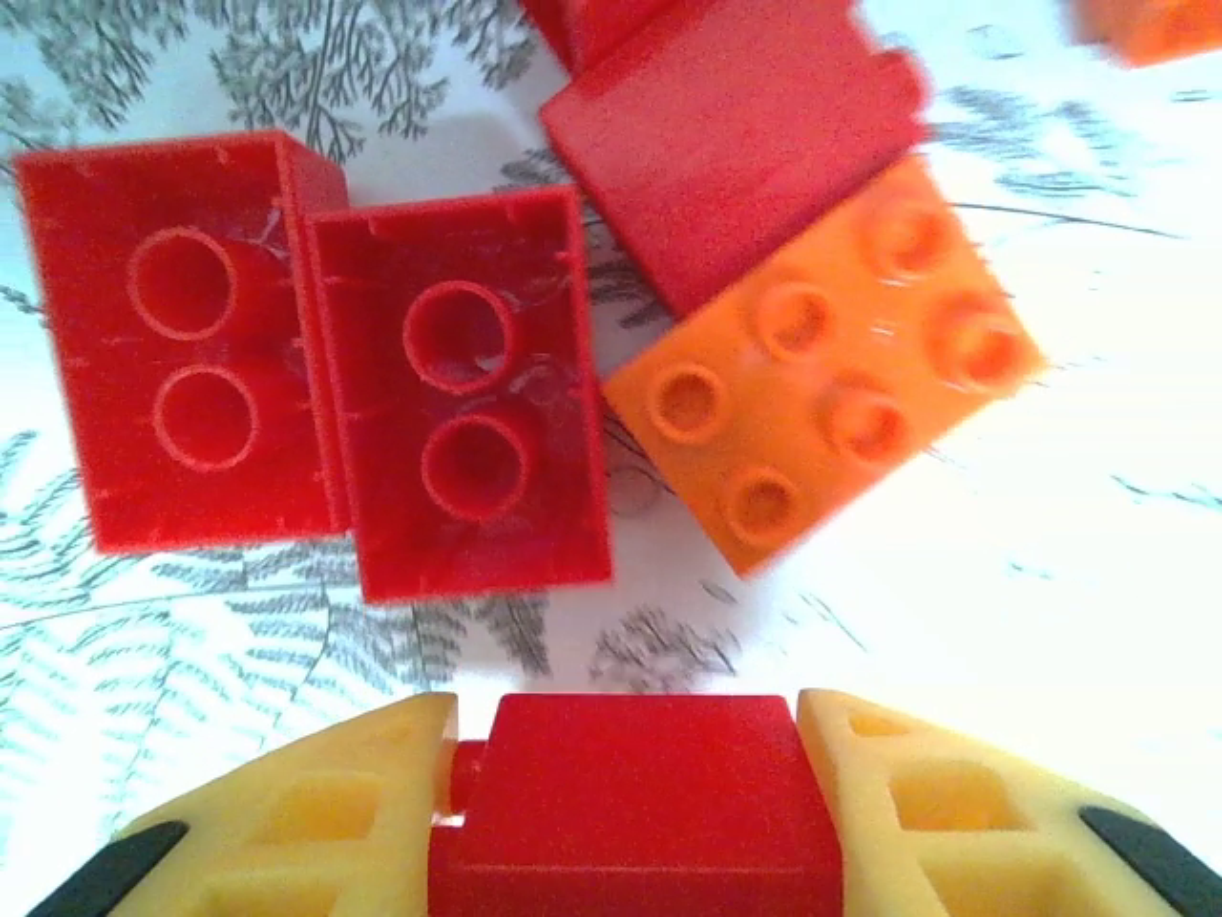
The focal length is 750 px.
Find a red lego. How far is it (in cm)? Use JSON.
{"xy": [455, 300], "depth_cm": 9.3}
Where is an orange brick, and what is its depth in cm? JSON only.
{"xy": [875, 329], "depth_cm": 9.0}
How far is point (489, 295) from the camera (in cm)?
8.8
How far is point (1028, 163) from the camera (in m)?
0.106
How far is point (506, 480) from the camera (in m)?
0.098
